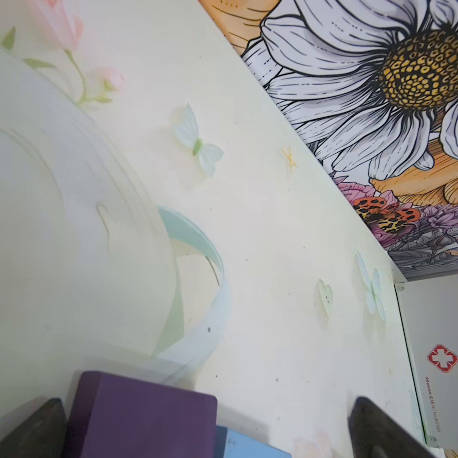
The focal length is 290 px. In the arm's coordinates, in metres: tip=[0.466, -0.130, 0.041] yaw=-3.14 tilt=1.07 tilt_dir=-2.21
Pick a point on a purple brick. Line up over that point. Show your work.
Purple brick: pixel (136, 429)
Spot straight below the gripper: (166, 408)
Gap right in the picture ≈ -0.013 m
Gap up in the picture ≈ -0.005 m
Picture right, in the arm's axes = (cos(yaw), sin(yaw)) = (cos(-3.14), sin(-3.14)) = (-1.000, -0.002)
Picture up, in the arm's axes = (-sin(yaw), cos(yaw)) = (0.002, -1.000)
Move = gap right * picture right + gap up * picture up = -0.013 * (-1.000, -0.002) + (-0.005) * (0.002, -1.000) = (0.013, 0.005) m
New position = tip + move = (0.466, -0.130) + (0.013, 0.005) = (0.479, -0.125) m
Length of the move = sqrt(0.013^2 + 0.005^2) = 0.014 m
Lined up to begin with (within 0.02 m)? 0.014 < 0.02, so yes
